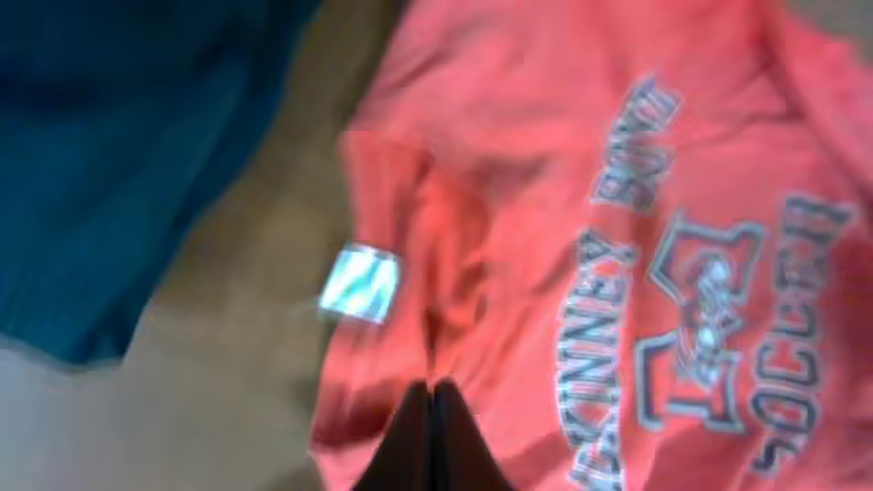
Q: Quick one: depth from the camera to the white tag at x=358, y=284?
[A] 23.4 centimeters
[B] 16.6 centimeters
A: [A] 23.4 centimeters
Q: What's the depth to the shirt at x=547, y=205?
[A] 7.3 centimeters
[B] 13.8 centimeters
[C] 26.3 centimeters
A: [C] 26.3 centimeters
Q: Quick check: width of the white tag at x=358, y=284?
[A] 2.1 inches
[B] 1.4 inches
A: [B] 1.4 inches
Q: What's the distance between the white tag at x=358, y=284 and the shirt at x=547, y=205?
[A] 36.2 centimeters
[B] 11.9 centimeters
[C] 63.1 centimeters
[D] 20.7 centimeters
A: [B] 11.9 centimeters
